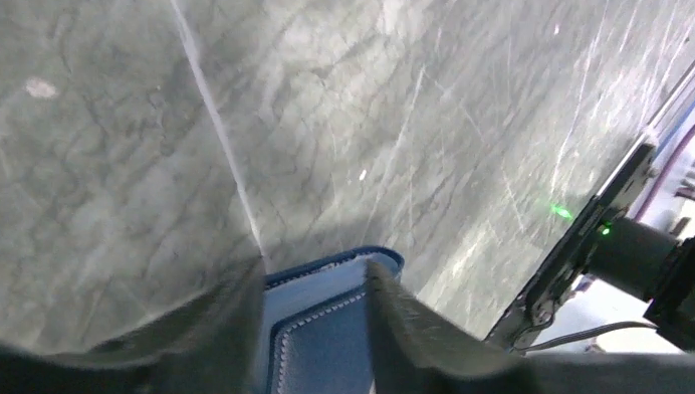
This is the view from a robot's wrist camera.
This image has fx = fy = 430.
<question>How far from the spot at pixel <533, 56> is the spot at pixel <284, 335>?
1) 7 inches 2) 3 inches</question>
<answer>1)</answer>
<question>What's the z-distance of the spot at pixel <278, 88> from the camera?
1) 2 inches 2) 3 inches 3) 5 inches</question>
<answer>3)</answer>
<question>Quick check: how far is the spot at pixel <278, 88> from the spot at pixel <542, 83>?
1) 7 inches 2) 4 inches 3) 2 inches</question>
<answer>1)</answer>
